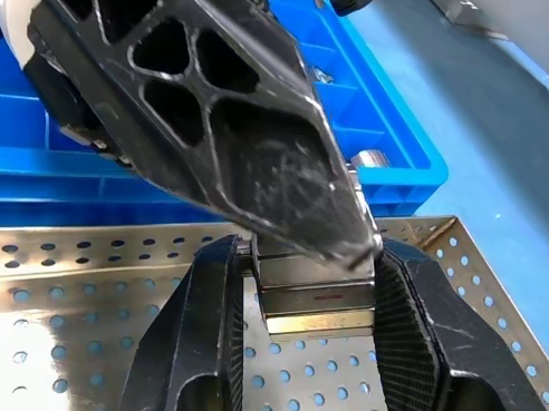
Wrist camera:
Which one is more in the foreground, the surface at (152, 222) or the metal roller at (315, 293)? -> The metal roller at (315, 293)
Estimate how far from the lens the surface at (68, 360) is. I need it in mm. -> Around 188 mm
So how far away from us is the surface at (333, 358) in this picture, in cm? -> Around 24.1 cm
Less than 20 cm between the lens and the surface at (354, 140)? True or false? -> False
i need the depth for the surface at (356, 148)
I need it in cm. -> Around 32.6 cm
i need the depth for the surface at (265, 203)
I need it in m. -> Around 0.064 m
